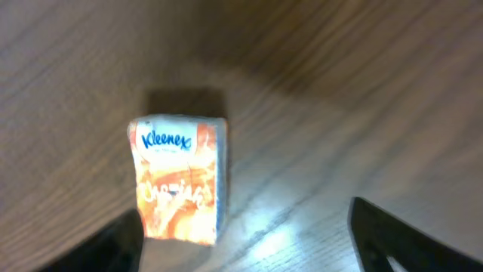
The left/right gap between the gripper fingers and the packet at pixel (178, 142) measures 0.033 m left.
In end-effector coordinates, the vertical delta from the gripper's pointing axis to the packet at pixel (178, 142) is 0.013 m up.
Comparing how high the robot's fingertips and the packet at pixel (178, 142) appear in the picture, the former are lower.
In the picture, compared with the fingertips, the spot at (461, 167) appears higher.
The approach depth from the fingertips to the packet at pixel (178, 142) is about 0.046 m.
